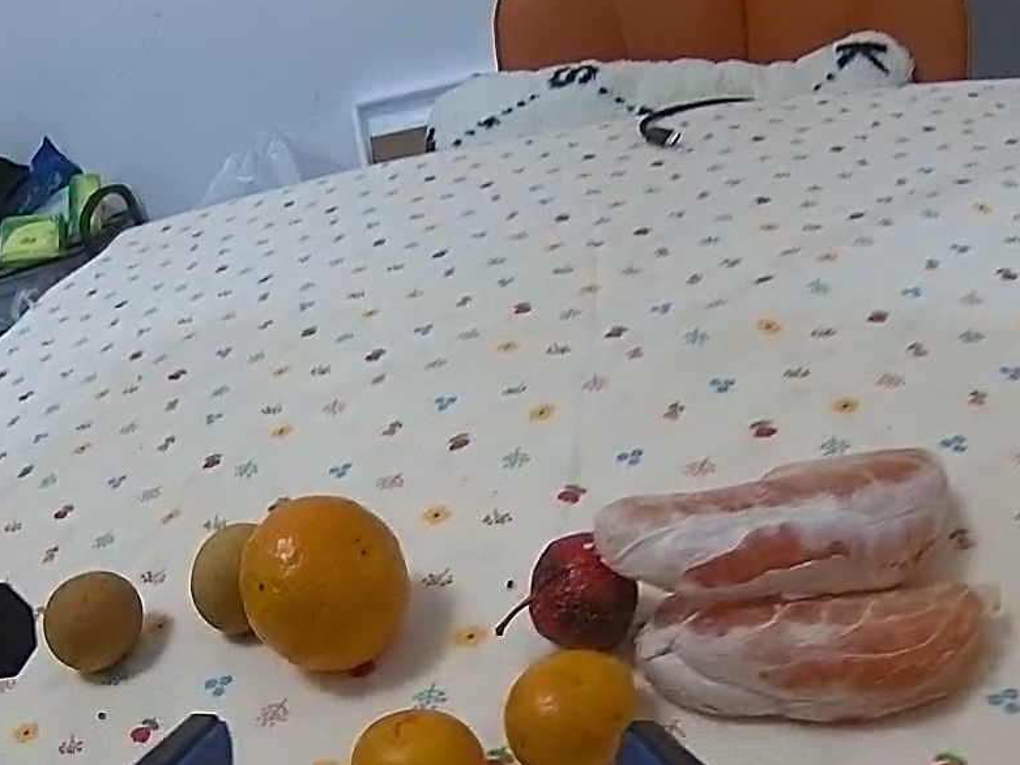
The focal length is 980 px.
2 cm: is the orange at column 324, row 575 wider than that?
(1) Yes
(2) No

1

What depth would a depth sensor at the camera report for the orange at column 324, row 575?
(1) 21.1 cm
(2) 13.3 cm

1

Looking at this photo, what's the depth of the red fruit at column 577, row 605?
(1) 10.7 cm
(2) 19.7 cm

2

